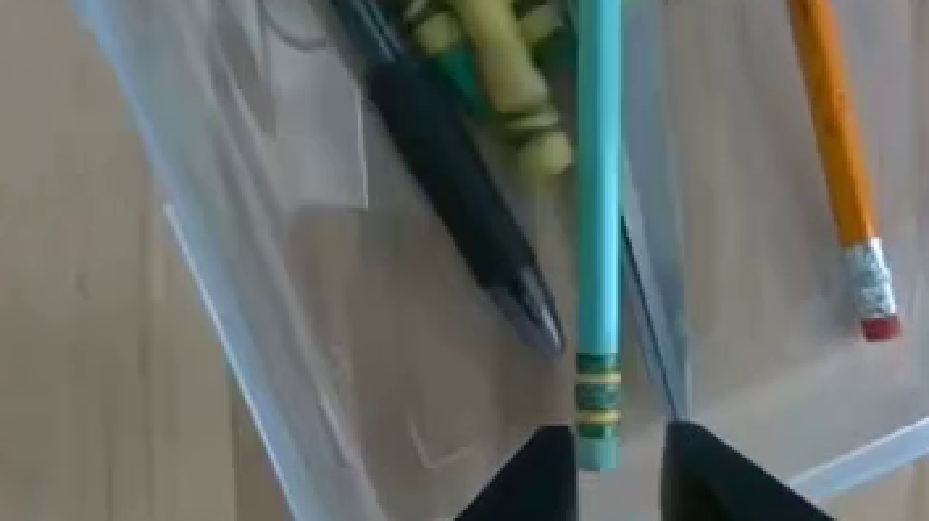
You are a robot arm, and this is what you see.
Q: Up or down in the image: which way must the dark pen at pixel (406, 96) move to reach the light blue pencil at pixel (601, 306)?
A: down
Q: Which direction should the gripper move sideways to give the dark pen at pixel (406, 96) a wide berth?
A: right
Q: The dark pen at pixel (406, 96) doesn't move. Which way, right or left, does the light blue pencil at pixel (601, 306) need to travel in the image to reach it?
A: left
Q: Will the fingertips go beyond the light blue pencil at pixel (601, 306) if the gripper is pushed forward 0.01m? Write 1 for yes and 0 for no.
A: 0
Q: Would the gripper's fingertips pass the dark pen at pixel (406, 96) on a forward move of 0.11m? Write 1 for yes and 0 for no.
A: 1
